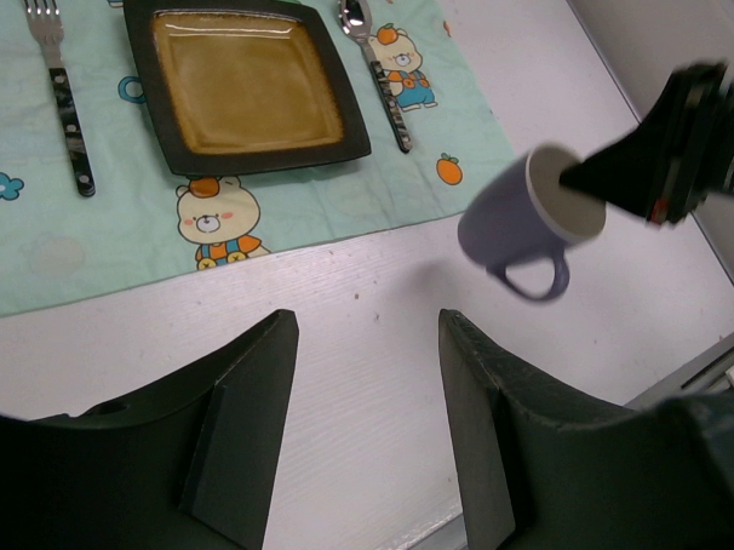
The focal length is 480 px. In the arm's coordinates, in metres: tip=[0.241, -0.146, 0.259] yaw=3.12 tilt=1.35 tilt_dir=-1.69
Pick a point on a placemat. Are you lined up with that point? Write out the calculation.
Placemat: pixel (63, 246)
Spot straight below the gripper: (249, 417)
Error right in the image ≈ -0.151 m
Error up in the image ≈ 0.114 m
Image right, in the arm's axes = (cos(yaw), sin(yaw)) = (cos(3.12), sin(3.12)) = (-1.000, 0.022)
Image up, in the arm's axes = (-sin(yaw), cos(yaw)) = (-0.022, -1.000)
Move = error right · image right + error up · image up = -0.151 · (-1.000, 0.022) + 0.114 · (-0.022, -1.000) = (0.148, -0.117) m
Target = tip + move = (0.241, -0.146) + (0.148, -0.117) = (0.389, -0.263) m
Distance to move = √(0.148² + (-0.117)²) = 0.189 m
Lined up (within 0.02 m)? 0.189 ≥ 0.02, so no
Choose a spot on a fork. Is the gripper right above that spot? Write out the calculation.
Fork: pixel (45, 23)
Spot straight below the gripper: (249, 417)
Error right in the image ≈ -0.212 m
Error up in the image ≈ 0.312 m
Image right, in the arm's axes = (cos(yaw), sin(yaw)) = (cos(3.12), sin(3.12)) = (-1.000, 0.022)
Image up, in the arm's axes = (-sin(yaw), cos(yaw)) = (-0.022, -1.000)
Move = error right · image right + error up · image up = -0.212 · (-1.000, 0.022) + 0.312 · (-0.022, -1.000) = (0.205, -0.317) m
Target = tip + move = (0.241, -0.146) + (0.205, -0.317) = (0.446, -0.463) m
Distance to move = √(0.205² + (-0.317)²) = 0.378 m
Lined up (within 0.02 m)? 0.378 ≥ 0.02, so no
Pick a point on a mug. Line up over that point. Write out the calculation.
Mug: pixel (523, 219)
Spot straight below the gripper: (249, 417)
Error right in the image ≈ 0.161 m
Error up in the image ≈ 0.129 m
Image right, in the arm's axes = (cos(yaw), sin(yaw)) = (cos(3.12), sin(3.12)) = (-1.000, 0.022)
Image up, in the arm's axes = (-sin(yaw), cos(yaw)) = (-0.022, -1.000)
Move = error right · image right + error up · image up = 0.161 · (-1.000, 0.022) + 0.129 · (-0.022, -1.000) = (-0.164, -0.125) m
Target = tip + move = (0.241, -0.146) + (-0.164, -0.125) = (0.077, -0.271) m
Distance to move = √((-0.164)² + (-0.125)²) = 0.206 m
Lined up to begin with (within 0.02 m)? 0.206 ≥ 0.02, so no
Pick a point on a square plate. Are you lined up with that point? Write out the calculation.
Square plate: pixel (247, 86)
Spot straight below the gripper: (249, 417)
Error right in the image ≈ -0.040 m
Error up in the image ≈ 0.305 m
Image right, in the arm's axes = (cos(yaw), sin(yaw)) = (cos(3.12), sin(3.12)) = (-1.000, 0.022)
Image up, in the arm's axes = (-sin(yaw), cos(yaw)) = (-0.022, -1.000)
Move = error right · image right + error up · image up = -0.040 · (-1.000, 0.022) + 0.305 · (-0.022, -1.000) = (0.033, -0.306) m
Target = tip + move = (0.241, -0.146) + (0.033, -0.306) = (0.274, -0.452) m
Distance to move = √(0.033² + (-0.306)²) = 0.308 m
Lined up (within 0.02 m)? 0.308 ≥ 0.02, so no
